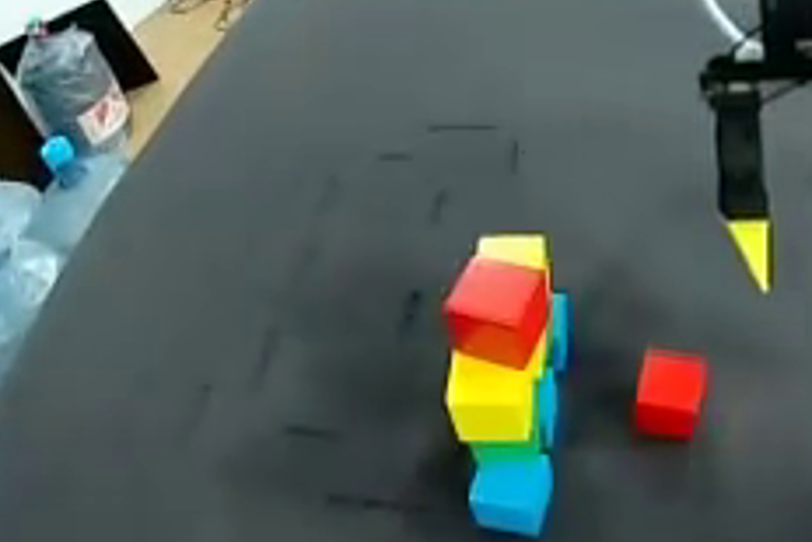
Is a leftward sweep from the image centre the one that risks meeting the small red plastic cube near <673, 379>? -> No.
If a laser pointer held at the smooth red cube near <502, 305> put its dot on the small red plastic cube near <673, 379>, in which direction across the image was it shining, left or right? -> Right.
